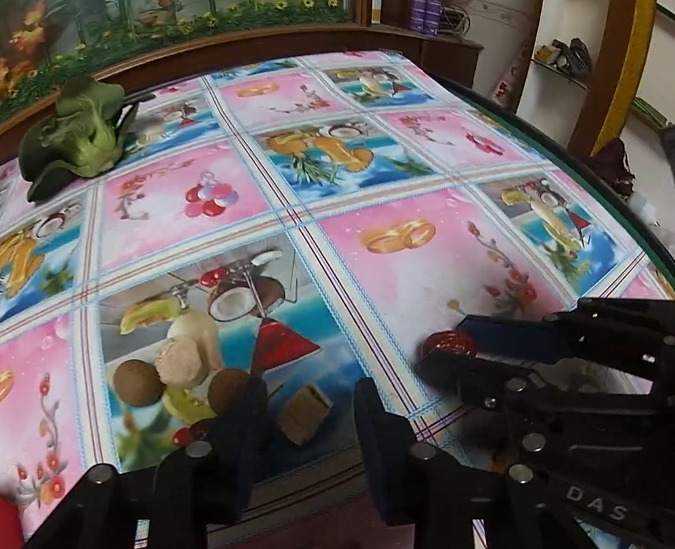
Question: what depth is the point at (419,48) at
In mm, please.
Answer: Roughly 1127 mm from the viewpoint.

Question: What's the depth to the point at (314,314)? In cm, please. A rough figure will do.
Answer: Roughly 17 cm from the viewpoint.

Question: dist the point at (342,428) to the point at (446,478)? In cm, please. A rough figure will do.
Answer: Approximately 7 cm.

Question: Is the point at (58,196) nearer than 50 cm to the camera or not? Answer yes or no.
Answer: Yes.

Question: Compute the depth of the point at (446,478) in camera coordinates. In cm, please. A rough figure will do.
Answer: Roughly 6 cm.

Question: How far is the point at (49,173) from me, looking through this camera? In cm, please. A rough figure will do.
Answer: Its depth is about 21 cm.

